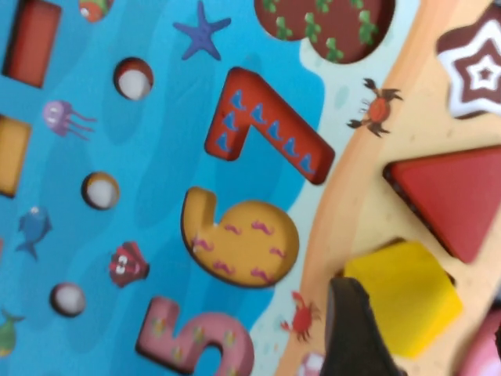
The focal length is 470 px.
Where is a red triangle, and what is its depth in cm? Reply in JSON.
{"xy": [454, 197], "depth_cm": 13.6}
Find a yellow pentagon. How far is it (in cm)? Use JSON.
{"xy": [403, 296], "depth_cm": 13.0}
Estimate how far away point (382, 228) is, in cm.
14.3
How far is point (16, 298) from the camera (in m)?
0.157
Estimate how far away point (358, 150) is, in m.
0.139
